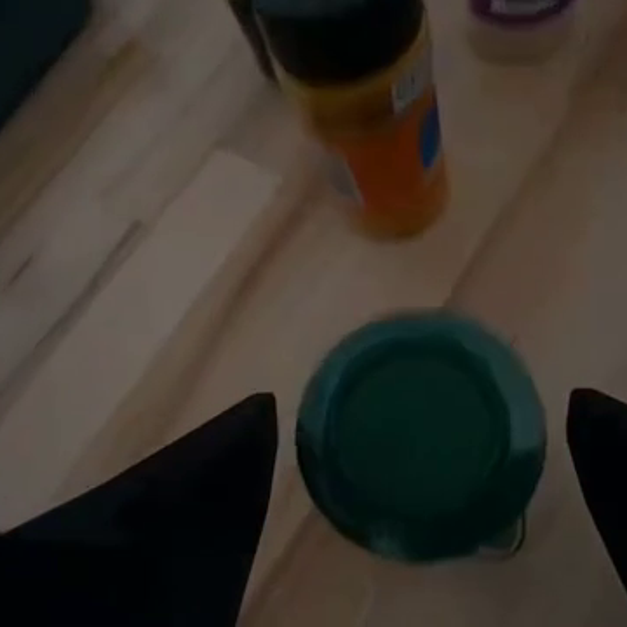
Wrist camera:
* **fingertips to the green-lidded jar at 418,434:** 1 centimeter
